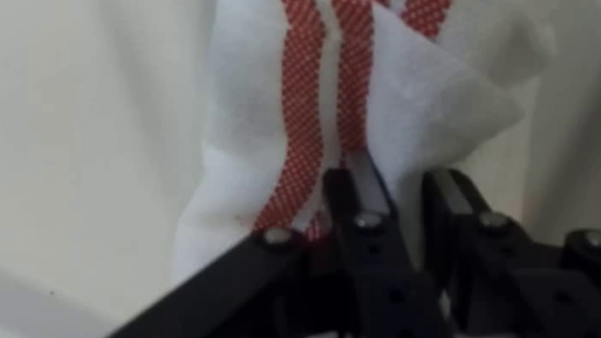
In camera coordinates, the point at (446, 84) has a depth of 0.137 m.
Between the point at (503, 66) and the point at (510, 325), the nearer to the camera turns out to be the point at (510, 325).
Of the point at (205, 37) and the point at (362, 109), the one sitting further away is the point at (205, 37).
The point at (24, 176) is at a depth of 0.224 m.
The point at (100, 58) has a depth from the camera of 0.203 m.
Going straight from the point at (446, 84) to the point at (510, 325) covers 0.053 m.
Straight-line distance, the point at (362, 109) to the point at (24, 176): 0.136 m.
